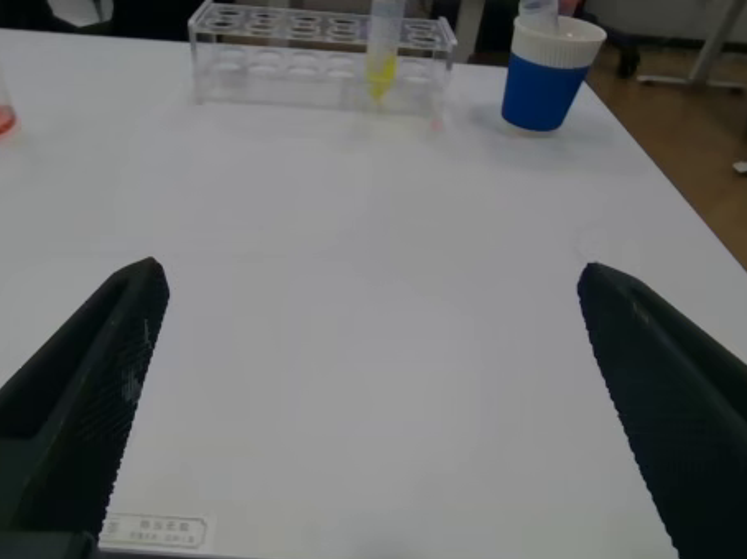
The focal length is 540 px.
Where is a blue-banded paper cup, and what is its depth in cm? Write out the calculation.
Position in the image: (552, 60)
Endpoints: (508, 67), (583, 79)
Size in the image = √((583 − 508)² + (79 − 67)²) = 76 px
Physical size ≈ 6.5 cm
Distance from the camera = focal length × physical size / size in the image = 540 × 6.5 / 76 = 46.2 cm
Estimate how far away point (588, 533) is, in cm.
22.5
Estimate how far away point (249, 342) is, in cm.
29.3
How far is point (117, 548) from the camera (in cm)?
20.7
